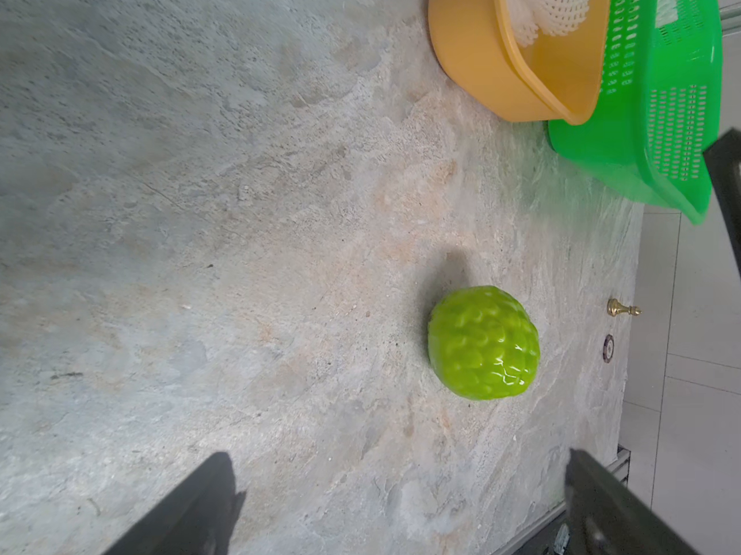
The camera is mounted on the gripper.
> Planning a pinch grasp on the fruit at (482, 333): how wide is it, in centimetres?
The fruit at (482, 333): about 7.0 cm.
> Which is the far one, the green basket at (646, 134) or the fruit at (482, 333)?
The green basket, by depth.
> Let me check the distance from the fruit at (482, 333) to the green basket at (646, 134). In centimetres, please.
Looks like 20.8 cm.
